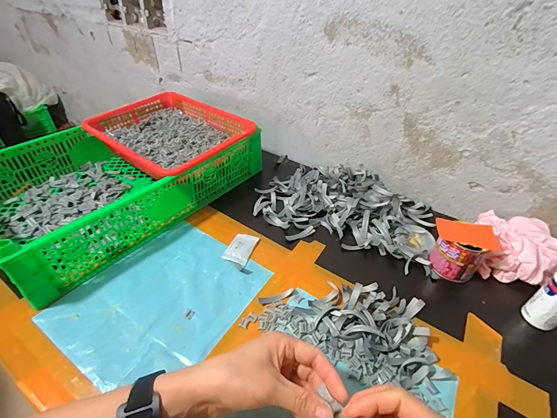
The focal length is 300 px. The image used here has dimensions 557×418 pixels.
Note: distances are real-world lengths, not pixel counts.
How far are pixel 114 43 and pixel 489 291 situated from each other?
1.111 metres

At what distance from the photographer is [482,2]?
1.346 ft

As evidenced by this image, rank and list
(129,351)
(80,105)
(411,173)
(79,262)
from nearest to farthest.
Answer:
(129,351), (79,262), (411,173), (80,105)

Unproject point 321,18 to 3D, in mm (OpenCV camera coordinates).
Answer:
(77, -340, 535)

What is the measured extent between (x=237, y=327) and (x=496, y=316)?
0.392 meters

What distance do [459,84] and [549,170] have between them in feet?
0.629

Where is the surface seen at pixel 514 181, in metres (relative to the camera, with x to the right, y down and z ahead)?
(0.393, -0.046, 0.499)

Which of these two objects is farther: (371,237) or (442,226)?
(371,237)

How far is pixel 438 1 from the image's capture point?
43.3 cm

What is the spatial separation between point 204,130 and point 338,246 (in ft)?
1.270

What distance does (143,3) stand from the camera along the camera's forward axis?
2.481ft

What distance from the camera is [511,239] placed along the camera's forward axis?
460 mm

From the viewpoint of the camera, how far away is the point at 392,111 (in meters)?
0.549

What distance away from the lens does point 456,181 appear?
550 millimetres

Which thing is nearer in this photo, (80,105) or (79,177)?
(79,177)

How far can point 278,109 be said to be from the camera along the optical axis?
26.98 inches

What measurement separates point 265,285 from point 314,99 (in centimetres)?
39.5

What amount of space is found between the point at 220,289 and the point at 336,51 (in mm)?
460

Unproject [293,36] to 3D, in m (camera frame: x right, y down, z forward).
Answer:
(0.030, -0.332, 0.579)

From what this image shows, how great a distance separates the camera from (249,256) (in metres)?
0.484

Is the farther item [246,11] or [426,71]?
[246,11]

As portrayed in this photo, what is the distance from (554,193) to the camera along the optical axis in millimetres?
476

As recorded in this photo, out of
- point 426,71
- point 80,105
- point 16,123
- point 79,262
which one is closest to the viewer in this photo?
point 79,262
